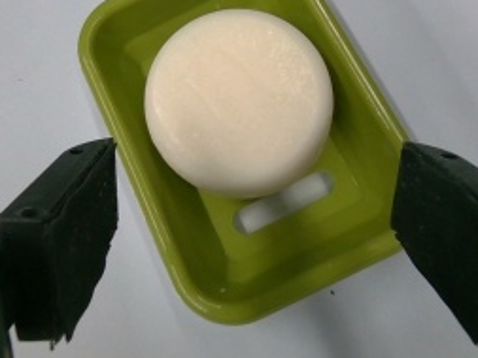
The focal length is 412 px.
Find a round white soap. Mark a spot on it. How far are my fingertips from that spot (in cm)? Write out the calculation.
Where the fingertips would meet: at (247, 157), depth ≈ 11.2 cm
Round white soap: at (239, 100), depth ≈ 13.4 cm
Ahead = object depth − fingertip depth = 13.4 − 11.2 = 2.2 cm
Right of the fingertips ≈ -0.1 cm
Down from the fingertips ≈ -1.7 cm
Total distance = √(ahead² + right² + down²) = √(2.2² + (-0.1)² + (-1.7)²) = 2.8 cm
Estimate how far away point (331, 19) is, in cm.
14.5
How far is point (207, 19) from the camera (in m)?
0.141
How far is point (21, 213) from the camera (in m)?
0.066
